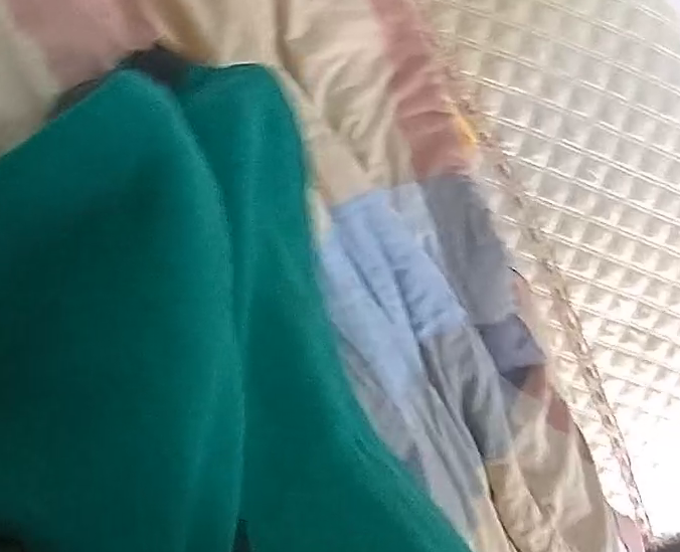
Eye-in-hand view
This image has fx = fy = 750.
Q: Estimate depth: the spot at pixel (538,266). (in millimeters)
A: 1205
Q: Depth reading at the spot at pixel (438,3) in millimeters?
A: 1044
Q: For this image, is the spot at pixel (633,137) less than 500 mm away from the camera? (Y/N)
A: N.
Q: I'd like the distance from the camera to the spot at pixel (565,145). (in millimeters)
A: 1123
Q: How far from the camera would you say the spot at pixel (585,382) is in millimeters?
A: 1297
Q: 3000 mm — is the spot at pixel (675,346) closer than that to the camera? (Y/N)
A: Y.
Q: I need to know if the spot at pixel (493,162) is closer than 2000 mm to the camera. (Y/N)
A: Y.
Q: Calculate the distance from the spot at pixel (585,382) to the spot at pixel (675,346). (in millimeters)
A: 180
